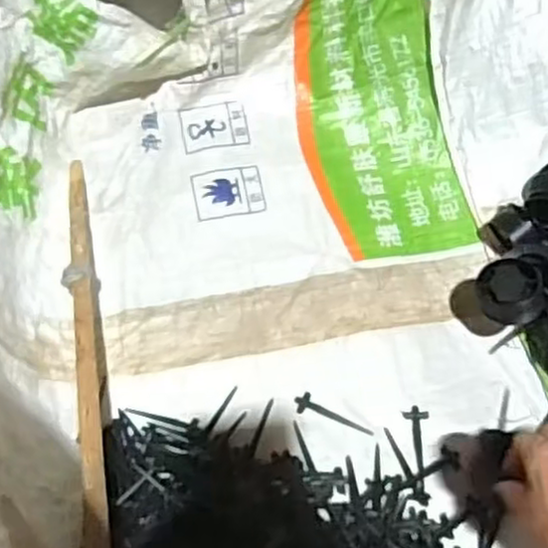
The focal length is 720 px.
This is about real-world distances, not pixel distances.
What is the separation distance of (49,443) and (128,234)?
252mm

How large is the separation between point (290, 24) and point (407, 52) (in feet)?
0.471

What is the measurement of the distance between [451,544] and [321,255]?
0.313 m

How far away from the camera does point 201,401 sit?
0.724 m

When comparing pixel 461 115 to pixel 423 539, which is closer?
pixel 423 539

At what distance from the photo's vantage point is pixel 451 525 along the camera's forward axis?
658 mm

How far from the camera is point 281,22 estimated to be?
852mm

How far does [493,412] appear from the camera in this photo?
71.6 cm

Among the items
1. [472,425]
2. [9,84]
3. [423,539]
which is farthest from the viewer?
[9,84]

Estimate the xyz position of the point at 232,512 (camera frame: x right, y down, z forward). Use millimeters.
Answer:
(-37, 204, 630)

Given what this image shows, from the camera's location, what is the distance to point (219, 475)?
2.157ft

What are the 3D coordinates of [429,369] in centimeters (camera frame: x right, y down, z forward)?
(15.5, 9.5, 74.2)

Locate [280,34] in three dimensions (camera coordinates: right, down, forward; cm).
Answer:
(0.8, -29.4, 86.8)

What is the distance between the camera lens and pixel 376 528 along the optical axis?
2.085ft

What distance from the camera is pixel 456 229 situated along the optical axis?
830 mm

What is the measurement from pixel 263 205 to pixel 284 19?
0.227 m

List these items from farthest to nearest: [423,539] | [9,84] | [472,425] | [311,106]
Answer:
[311,106], [9,84], [472,425], [423,539]

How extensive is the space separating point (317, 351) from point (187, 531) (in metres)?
0.226

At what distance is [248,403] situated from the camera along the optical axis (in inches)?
28.53

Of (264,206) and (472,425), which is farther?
(264,206)

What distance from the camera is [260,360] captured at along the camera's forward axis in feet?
2.452

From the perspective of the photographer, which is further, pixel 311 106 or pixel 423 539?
pixel 311 106

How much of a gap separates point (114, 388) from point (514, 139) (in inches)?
20.62
